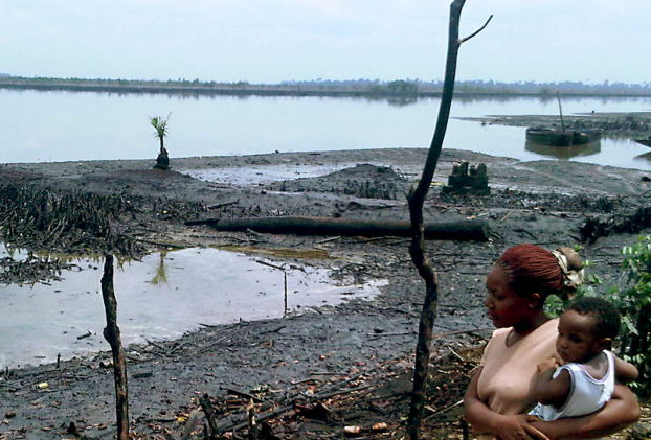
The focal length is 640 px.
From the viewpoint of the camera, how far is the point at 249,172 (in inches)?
838

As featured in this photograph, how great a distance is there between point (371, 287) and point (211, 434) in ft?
18.6

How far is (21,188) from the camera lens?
14251 millimetres

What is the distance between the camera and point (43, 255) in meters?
10.4

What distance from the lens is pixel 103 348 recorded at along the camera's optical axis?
671 cm

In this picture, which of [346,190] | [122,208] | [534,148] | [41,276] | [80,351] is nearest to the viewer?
[80,351]

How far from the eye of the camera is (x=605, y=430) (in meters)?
2.08

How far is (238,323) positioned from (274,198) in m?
7.31

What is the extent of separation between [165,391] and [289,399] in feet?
3.65

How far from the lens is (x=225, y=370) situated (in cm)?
584

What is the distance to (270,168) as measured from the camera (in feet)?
74.0

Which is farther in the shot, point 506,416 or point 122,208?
point 122,208

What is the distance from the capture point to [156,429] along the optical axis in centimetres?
466

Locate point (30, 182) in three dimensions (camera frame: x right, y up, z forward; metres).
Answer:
(-7.34, 0.94, 15.90)

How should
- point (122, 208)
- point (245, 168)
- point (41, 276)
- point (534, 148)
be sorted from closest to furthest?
point (41, 276), point (122, 208), point (245, 168), point (534, 148)

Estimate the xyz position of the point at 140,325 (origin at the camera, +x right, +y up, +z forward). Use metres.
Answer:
(-2.15, -1.23, 7.44)

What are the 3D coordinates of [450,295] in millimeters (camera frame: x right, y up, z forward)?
(1655, -997, 8402)

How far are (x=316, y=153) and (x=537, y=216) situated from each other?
52.2 ft

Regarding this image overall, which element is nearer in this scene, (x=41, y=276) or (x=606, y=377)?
(x=606, y=377)

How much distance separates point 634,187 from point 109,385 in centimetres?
1790

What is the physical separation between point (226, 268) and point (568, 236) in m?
6.08

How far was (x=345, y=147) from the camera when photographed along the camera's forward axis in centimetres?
3357

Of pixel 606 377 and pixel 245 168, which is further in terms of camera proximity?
pixel 245 168
